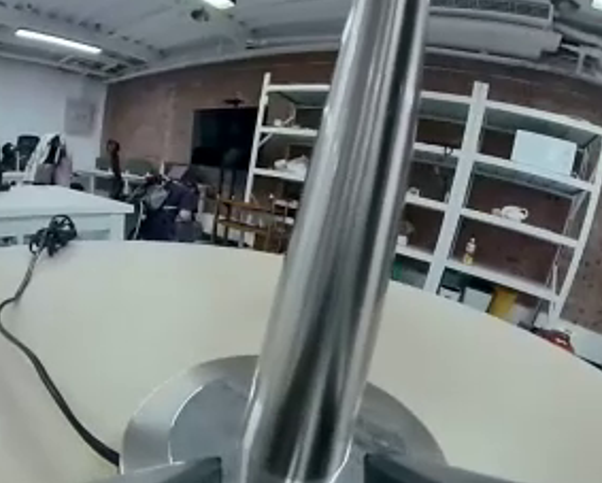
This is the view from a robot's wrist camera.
1. Work out which of point (262, 230) and the chrome stem at (337, 237) is closer to the camera.
That would be the chrome stem at (337, 237).
2. What's the distance from my viewpoint to point (473, 175) in m?
Roughly 2.83 m.
3. Along the viewing direction, how far away is point (124, 462) in m?
Around 0.09 m.
